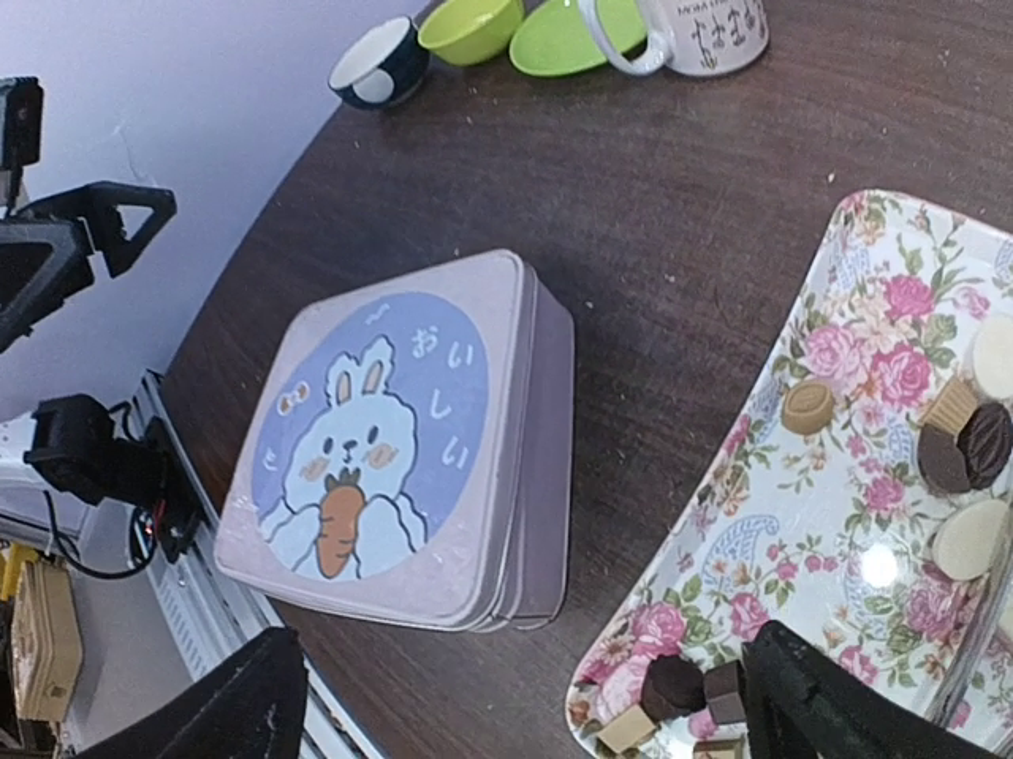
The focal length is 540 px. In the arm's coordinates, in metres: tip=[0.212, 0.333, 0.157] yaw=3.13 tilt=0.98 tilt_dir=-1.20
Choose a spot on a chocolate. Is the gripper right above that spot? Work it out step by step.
Chocolate: pixel (673, 680)
Going straight down, the gripper lands at: (688, 631)
Error right in the image ≈ -0.004 m
Error up in the image ≈ -0.020 m
Image right, in the arm's axes = (cos(yaw), sin(yaw)) = (cos(3.13), sin(3.13)) = (-1.000, 0.012)
Image up, in the arm's axes = (-sin(yaw), cos(yaw)) = (-0.012, -1.000)
Move = error right × image right + error up × image up = -0.004 × (-1.000, 0.012) + (-0.020) × (-0.012, -1.000) = (0.004, 0.020) m
Goal = tip + move = (0.212, 0.333) + (0.004, 0.020) = (0.216, 0.353) m
Distance to move = √(0.004² + 0.020²) = 0.02040 m
Lined up (within 0.02 m)? 0.02040 ≥ 0.02, so no
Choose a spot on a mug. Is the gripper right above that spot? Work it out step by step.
Mug: pixel (701, 38)
Going straight down, the gripper lands at: (688, 631)
Error right in the image ≈ 0.082 m
Error up in the image ≈ 0.332 m
Image right, in the arm's axes = (cos(yaw), sin(yaw)) = (cos(3.13), sin(3.13)) = (-1.000, 0.012)
Image up, in the arm's axes = (-sin(yaw), cos(yaw)) = (-0.012, -1.000)
Move = error right × image right + error up × image up = 0.082 × (-1.000, 0.012) + 0.332 × (-0.012, -1.000) = (-0.086, -0.331) m
Goal = tip + move = (0.212, 0.333) + (-0.086, -0.331) = (0.126, 0.002) m
Distance to move = √((-0.086)² + (-0.331)²) = 0.342 m
Lined up (within 0.02 m)? 0.342 ≥ 0.02, so no
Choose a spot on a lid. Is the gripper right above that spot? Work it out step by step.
Lid: pixel (371, 498)
Going straight down, the gripper lands at: (688, 631)
Error right in the image ≈ -0.127 m
Error up in the image ≈ 0.066 m
Image right, in the arm's axes = (cos(yaw), sin(yaw)) = (cos(3.13), sin(3.13)) = (-1.000, 0.012)
Image up, in the arm's axes = (-sin(yaw), cos(yaw)) = (-0.012, -1.000)
Move = error right × image right + error up × image up = -0.127 × (-1.000, 0.012) + 0.066 × (-0.012, -1.000) = (0.126, -0.068) m
Goal = tip + move = (0.212, 0.333) + (0.126, -0.068) = (0.338, 0.265) m
Distance to move = √(0.126² + (-0.068)²) = 0.143 m
Lined up (within 0.02 m)? 0.143 ≥ 0.02, so no
